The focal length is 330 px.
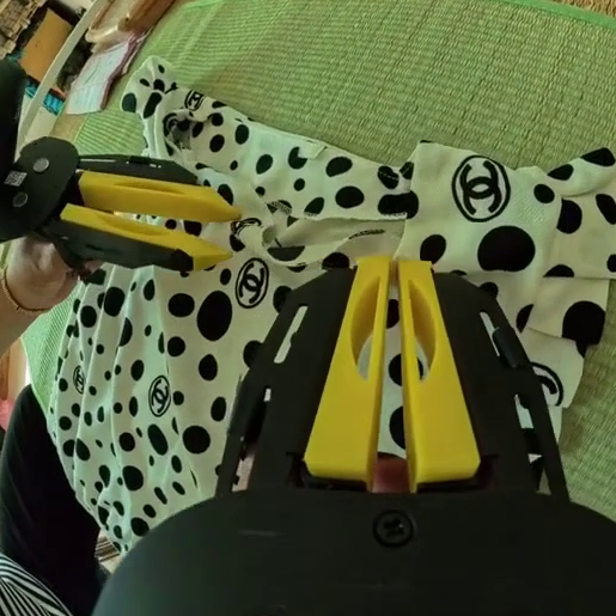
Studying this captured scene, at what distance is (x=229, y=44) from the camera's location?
13.64 inches

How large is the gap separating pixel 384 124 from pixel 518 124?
101mm

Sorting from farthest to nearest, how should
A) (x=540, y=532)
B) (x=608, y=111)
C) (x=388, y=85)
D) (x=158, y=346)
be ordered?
(x=158, y=346) → (x=388, y=85) → (x=608, y=111) → (x=540, y=532)

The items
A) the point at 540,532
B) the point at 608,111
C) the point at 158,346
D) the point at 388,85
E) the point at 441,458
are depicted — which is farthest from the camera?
the point at 158,346

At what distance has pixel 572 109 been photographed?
0.15 meters

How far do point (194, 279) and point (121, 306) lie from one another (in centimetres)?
13.9

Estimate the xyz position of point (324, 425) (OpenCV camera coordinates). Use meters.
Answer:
(0.003, 0.025, 0.070)

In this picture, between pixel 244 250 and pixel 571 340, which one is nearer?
pixel 571 340

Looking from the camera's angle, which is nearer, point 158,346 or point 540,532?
point 540,532

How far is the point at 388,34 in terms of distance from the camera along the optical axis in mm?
226

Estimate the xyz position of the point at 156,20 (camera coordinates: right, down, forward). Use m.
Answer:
(-0.349, -0.541, 0.492)

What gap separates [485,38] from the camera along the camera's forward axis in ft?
0.59

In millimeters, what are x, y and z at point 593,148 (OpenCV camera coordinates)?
(177, -100, 142)

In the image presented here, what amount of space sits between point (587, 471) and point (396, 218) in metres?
0.20

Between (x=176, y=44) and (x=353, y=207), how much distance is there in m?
0.48

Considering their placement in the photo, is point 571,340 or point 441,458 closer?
point 441,458

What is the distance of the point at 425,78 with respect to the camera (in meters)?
0.21

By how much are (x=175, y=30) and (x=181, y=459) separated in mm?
627

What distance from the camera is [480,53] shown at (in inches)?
7.23

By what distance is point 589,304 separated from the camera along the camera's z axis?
0.14m

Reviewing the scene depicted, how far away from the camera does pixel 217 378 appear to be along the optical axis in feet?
0.90

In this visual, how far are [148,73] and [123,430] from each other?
38.0 centimetres

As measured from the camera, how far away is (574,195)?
0.449 ft
